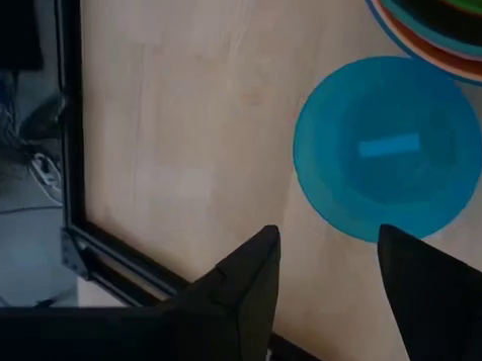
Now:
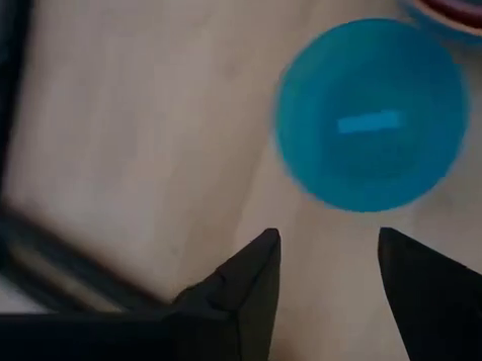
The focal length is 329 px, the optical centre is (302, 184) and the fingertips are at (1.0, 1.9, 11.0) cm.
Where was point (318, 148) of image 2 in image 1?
[341, 171]
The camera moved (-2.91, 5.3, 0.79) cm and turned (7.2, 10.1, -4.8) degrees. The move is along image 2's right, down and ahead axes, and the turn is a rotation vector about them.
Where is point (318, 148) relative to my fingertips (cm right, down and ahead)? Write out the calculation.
Same point in image 1: (341, 171)
Lens distortion: small
With the camera's turn undone = (341, 171) rotated by (-7.2, -10.1, 4.8) degrees = (282, 213)
Disparity in y = 213 - 148 = 65 px
Pixels from centre = 213 - 184 = 29 px
Depth = (focal length · move down - pixels from centre · move ahead) / disparity = (329 · 5.3 - 29 · 0.79) / 65 = (1743.7 - 22.91) / 65 = 1720.79 / 65 = 26.5 cm
Right of the camera = (x - centre x) · depth / focal length = (318 - 302) · 26.5 / 329 = 1.3 cm
Down from the camera = (y - centre y) · depth / focal length = (148 - 184) · 26.5 / 329 = -2.9 cm
Offset = (right, down, depth) - fingertips = (1.3, -2.9, 26.5) - (1.0, 1.9, 11.0) = (0.3, -4.8, 15.5) cm
Would closing now pinch that exact spot? no
